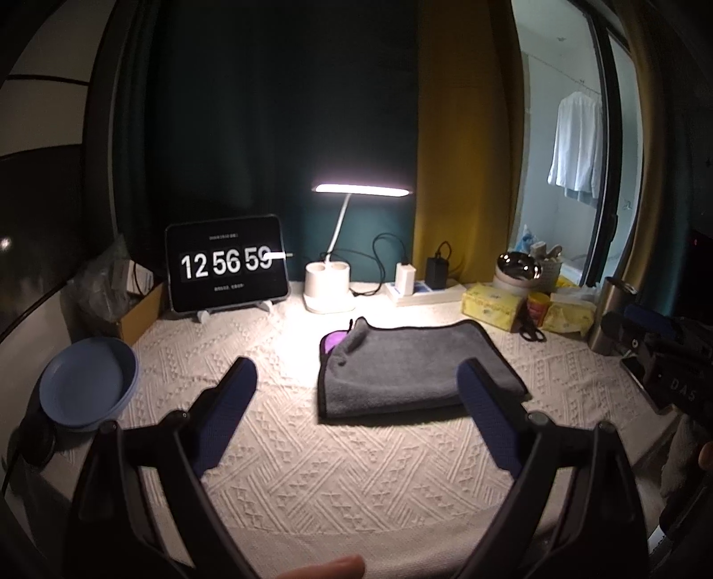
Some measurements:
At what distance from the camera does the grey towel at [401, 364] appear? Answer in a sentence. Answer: From where the picture was taken, the grey towel at [401, 364] is about 391 mm away.
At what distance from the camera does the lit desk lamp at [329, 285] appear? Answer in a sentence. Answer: From where the picture was taken, the lit desk lamp at [329, 285] is about 556 mm away.
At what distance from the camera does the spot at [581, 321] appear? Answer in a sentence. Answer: From where the picture was taken, the spot at [581, 321] is about 416 mm away.
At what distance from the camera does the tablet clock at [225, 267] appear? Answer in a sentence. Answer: From where the picture was taken, the tablet clock at [225, 267] is about 496 mm away.
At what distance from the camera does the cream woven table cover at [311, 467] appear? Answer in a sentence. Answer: From where the picture was taken, the cream woven table cover at [311, 467] is about 237 mm away.
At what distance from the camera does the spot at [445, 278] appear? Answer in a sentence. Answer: From where the picture was taken, the spot at [445, 278] is about 589 mm away.
